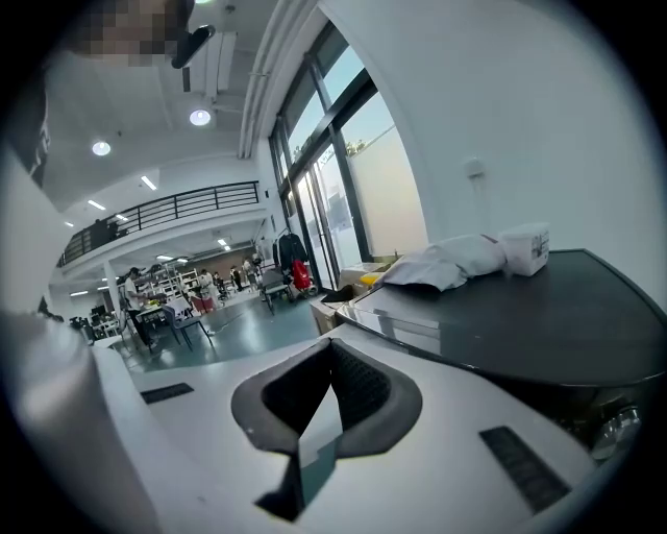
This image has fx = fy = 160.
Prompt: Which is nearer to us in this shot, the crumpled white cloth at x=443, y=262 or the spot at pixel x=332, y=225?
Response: crumpled white cloth at x=443, y=262

